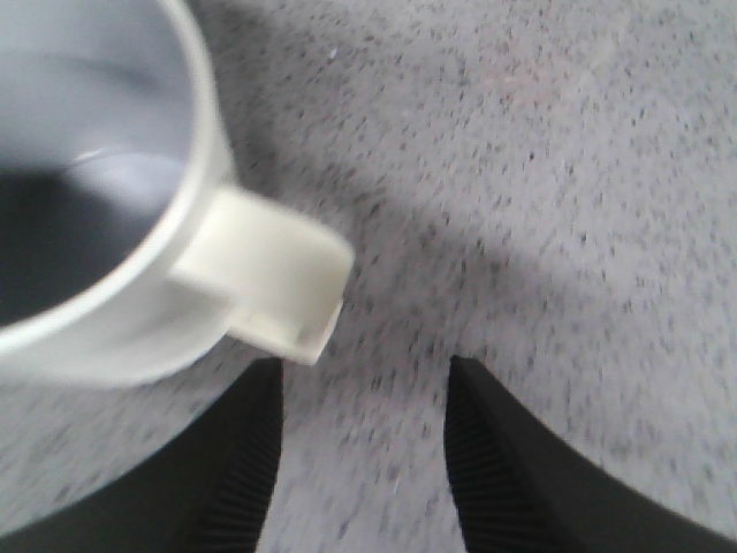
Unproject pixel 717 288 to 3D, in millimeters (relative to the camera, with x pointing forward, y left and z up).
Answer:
(204, -126, -9)

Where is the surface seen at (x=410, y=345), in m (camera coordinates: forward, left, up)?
(0.188, -0.015, -0.027)

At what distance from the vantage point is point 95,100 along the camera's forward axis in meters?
0.172

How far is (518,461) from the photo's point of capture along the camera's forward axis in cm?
7.3

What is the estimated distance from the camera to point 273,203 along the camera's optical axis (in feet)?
0.648

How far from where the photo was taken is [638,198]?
0.691ft

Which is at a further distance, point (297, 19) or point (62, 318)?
point (297, 19)

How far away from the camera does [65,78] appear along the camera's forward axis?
0.163m

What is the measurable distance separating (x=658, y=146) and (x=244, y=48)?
0.160 metres

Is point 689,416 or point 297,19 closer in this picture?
point 689,416

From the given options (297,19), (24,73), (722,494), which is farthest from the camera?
(297,19)

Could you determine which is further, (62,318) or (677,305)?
(677,305)

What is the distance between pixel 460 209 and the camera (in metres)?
0.203

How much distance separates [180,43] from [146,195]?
0.085 meters

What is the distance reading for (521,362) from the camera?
0.190m

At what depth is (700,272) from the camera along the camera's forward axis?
8.08 inches

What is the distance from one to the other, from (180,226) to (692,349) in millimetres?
178

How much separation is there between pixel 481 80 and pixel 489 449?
17.3cm

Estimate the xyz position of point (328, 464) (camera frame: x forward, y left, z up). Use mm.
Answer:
(176, 11, -62)

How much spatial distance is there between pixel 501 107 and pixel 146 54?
5.05 inches

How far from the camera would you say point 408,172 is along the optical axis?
0.675ft

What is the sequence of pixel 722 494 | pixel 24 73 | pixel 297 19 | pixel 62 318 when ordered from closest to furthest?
pixel 62 318
pixel 24 73
pixel 722 494
pixel 297 19

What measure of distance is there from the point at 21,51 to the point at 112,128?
3.8 cm
